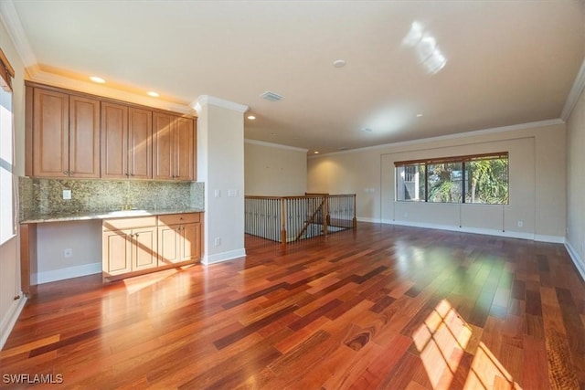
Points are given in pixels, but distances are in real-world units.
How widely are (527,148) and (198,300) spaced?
296 inches

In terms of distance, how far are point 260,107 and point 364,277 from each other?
3.30m

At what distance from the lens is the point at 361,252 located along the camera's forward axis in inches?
176

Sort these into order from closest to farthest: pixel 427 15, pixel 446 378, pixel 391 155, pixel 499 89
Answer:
pixel 446 378, pixel 427 15, pixel 499 89, pixel 391 155

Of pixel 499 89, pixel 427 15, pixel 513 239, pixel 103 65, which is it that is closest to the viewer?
pixel 427 15

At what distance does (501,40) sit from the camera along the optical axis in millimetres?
2346

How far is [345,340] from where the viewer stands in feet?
6.22

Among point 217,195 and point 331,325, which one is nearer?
point 331,325

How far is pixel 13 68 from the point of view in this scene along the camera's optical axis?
227 centimetres

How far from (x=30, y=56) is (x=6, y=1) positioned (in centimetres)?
93

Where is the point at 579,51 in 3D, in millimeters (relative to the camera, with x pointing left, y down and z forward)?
(-3127, -1561, 2564)

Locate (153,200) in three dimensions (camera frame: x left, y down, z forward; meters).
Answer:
(2.36, 0.09, 3.99)

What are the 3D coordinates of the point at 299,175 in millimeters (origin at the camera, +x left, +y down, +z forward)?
(-254, -711, 8727)

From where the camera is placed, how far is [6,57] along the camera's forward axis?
215 centimetres

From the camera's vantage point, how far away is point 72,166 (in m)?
3.04

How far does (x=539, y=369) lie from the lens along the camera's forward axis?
159 centimetres

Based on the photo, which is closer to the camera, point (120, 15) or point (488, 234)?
point (120, 15)

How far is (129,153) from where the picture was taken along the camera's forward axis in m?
3.45

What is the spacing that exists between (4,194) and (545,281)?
20.0ft

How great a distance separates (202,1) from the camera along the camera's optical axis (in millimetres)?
1862

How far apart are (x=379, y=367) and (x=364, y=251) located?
3020 millimetres

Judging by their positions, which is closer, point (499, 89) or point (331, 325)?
point (331, 325)

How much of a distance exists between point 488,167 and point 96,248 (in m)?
8.54
